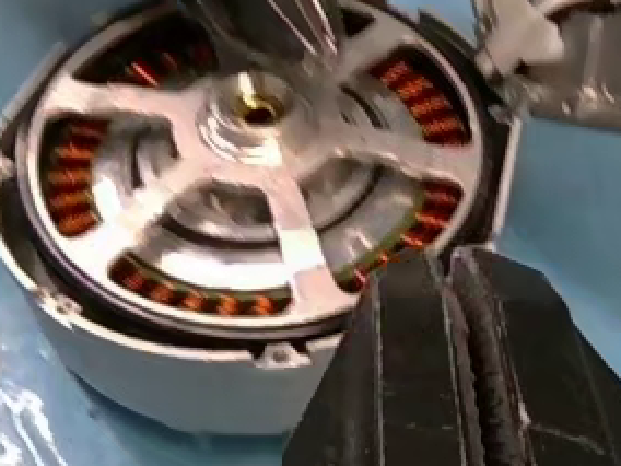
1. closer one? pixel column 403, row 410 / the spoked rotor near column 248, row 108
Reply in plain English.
Pixel column 403, row 410 is nearer the lens.
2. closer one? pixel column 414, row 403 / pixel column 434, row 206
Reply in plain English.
Pixel column 414, row 403 is nearer the lens.
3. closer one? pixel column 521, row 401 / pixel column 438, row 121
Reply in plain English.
Pixel column 521, row 401 is nearer the lens.
